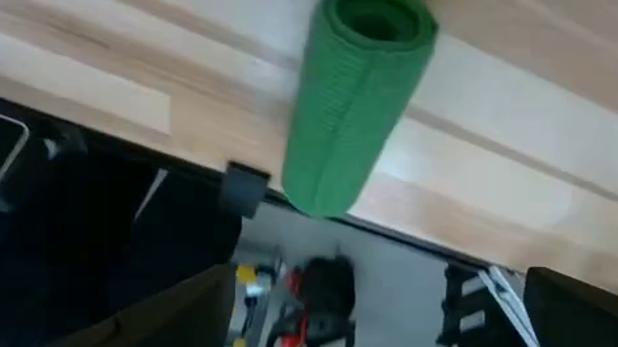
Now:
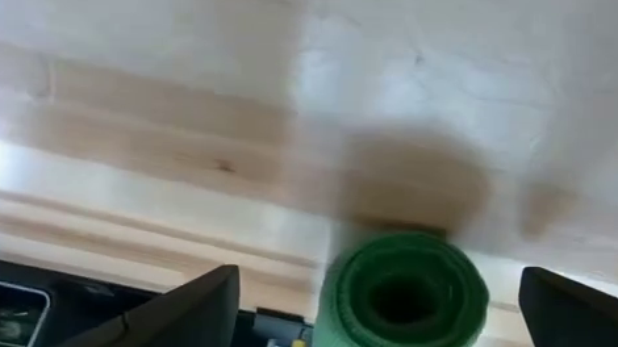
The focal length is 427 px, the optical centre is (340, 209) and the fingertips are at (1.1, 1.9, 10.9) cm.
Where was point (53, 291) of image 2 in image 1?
[32, 125]
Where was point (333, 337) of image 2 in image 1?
[323, 40]
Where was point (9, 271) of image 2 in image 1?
out of view
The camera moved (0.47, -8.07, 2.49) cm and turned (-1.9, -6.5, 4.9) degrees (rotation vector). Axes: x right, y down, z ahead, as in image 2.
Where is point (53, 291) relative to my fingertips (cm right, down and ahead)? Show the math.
Same point in image 1: (32, 125)
Lens distortion: small
Corrected for the turn = (32, 125) rotated by (1.9, 6.5, -4.9) degrees = (93, 140)
Disparity in y = 140 − 291 = -151 px
Pixels from centre = 140 − 209 = -69 px
Depth = (focal length × move down − pixels from centre × move ahead) / disparity = (427 × (-8.07) − (-69) × 2.49) / (-151) = (-3445.89 − (-171.81)) / (-151) = -3274.08 / (-151) = 21.7 cm
Right of the camera ≈ -14.8 cm
Down from the camera ≈ 4.2 cm
From the fingertips = (right, down, depth) − fingertips = (-14.8, 4.2, 21.7) − (1.1, 1.9, 10.9) = (-15.9, 2.3, 10.8) cm
If I closed now, would that point be between the fingertips? no
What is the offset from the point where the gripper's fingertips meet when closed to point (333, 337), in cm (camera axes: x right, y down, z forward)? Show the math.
Same point in image 1: (323, 40)
Lens distortion: small
Corrected for the turn = (323, 40) rotated by (1.9, 6.5, -4.9) degrees = (356, 23)
Disparity in y = 23 − 337 = -314 px
Pixels from centre = 23 − 209 = -186 px
Depth = (focal length × move down − pixels from centre × move ahead) / disparity = (427 × (-8.07) − (-186) × 2.49) / (-314) = (-3445.89 − (-463.14)) / (-314) = -2982.75 / (-314) = 9.5 cm
Right of the camera = (x − centre x) × depth / focal length = (333 − 340) × 9.5 / 427 = -0.2 cm
Down from the camera = (y − centre y) × depth / focal length = (337 − 209) × 9.5 / 427 = 2.8 cm
From the fingertips = (right, down, depth) − fingertips = (-0.2, 2.8, 9.5) − (1.1, 1.9, 10.9) = (-1.3, 0.9, -1.4) cm
If I closed now, would that point be between the fingertips? yes
